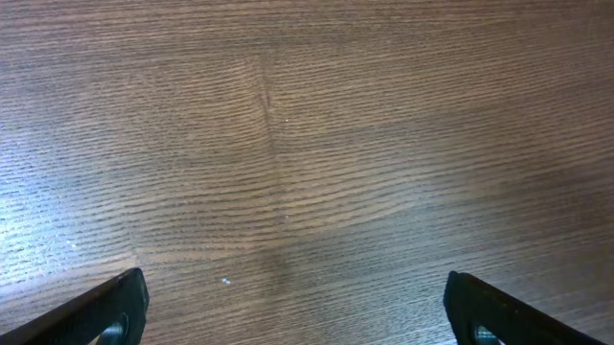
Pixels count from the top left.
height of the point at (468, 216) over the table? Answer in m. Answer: 0.000 metres
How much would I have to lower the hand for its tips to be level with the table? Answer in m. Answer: 0.070 metres
